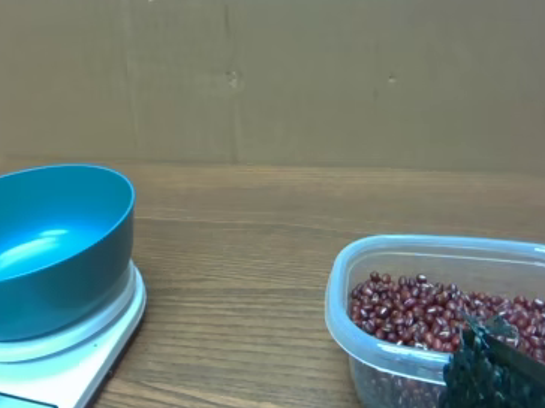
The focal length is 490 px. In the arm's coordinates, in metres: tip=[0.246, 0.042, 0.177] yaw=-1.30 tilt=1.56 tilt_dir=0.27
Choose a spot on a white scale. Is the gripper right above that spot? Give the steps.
White scale: at (51, 359)
Where the gripper would land: below the image
Offset right in the image ≈ -0.126 m
Offset up in the image ≈ 0.169 m
Image right, in the arm's axes = (cos(yaw), sin(yaw)) = (cos(-1.30), sin(-1.30)) = (0.267, -0.964)
Image up, in the arm's axes = (-sin(yaw), cos(yaw)) = (0.964, 0.267)
Move = offset right · image right + offset up · image up = -0.126 · (0.267, -0.964) + 0.169 · (0.964, 0.267) = (0.129, 0.167) m
New position = tip + move = (0.246, 0.042) + (0.129, 0.167) = (0.375, 0.209) m
Distance to move = √(0.129² + 0.167²) = 0.211 m
Lined up (within 0.02 m)? 0.211 ≥ 0.02, so no
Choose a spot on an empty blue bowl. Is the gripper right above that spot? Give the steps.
Empty blue bowl: at (17, 245)
Where the gripper would land: below the image
Offset right in the image ≈ -0.187 m
Offset up in the image ≈ 0.279 m
Image right, in the arm's axes = (cos(yaw), sin(yaw)) = (cos(-1.30), sin(-1.30)) = (0.267, -0.964)
Image up, in the arm's axes = (-sin(yaw), cos(yaw)) = (0.964, 0.267)
Move = offset right · image right + offset up · image up = -0.187 · (0.267, -0.964) + 0.279 · (0.964, 0.267) = (0.219, 0.255) m
New position = tip + move = (0.246, 0.042) + (0.219, 0.255) = (0.465, 0.297) m
Distance to move = √(0.219² + 0.255²) = 0.336 m
Lined up (within 0.02 m)? 0.336 ≥ 0.02, so no
